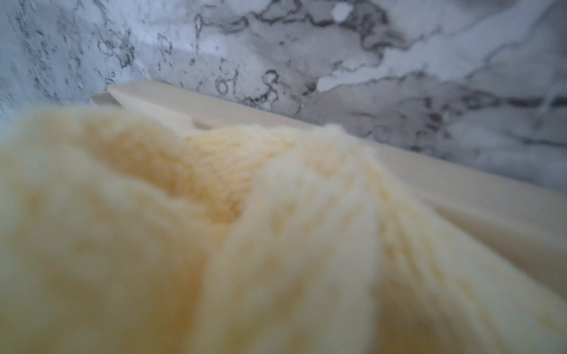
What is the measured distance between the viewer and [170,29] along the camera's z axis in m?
0.098

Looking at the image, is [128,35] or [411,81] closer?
[411,81]

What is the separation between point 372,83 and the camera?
7.0cm

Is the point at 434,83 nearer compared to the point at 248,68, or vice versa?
the point at 434,83

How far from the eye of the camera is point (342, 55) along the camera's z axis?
0.231ft

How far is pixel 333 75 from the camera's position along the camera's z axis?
0.244ft

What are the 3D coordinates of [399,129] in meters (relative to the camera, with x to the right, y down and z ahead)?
(0.044, -0.014, 0.071)

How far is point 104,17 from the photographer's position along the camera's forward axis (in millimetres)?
116

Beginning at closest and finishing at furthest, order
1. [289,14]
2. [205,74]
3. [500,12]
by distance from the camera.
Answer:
[500,12] → [289,14] → [205,74]

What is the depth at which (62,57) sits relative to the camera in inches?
6.31

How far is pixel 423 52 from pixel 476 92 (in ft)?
0.062

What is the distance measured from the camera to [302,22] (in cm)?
7.2

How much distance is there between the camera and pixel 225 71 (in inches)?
3.70

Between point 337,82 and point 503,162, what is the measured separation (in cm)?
5.7

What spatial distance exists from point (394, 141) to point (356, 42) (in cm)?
3.5

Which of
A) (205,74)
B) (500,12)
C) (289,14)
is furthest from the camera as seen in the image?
(205,74)

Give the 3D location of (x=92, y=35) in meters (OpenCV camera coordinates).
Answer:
(-0.121, -0.084, 0.130)

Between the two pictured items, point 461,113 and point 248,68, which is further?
point 248,68

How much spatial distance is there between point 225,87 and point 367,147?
0.071 metres

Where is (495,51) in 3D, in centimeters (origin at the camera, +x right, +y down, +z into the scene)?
(6.0, -3.1, 5.4)

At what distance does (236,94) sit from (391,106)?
6.6 centimetres

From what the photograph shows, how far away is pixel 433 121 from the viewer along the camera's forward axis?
6.6cm
